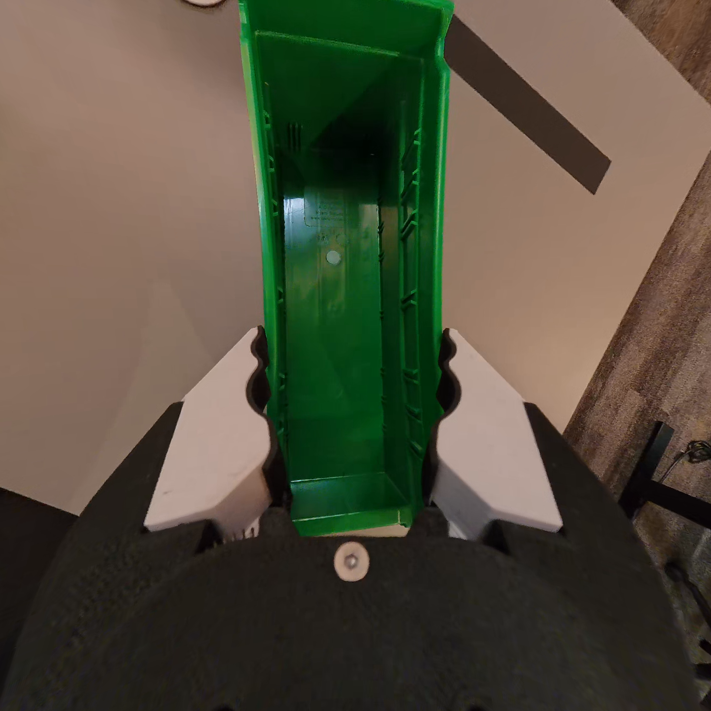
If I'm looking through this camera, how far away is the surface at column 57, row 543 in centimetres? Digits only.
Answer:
29.2
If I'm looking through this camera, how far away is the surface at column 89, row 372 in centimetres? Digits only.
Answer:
26.9
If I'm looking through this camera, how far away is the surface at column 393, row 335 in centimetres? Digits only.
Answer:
20.2
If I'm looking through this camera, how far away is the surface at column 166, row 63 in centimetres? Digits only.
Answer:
26.6
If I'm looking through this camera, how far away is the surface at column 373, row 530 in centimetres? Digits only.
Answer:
33.1
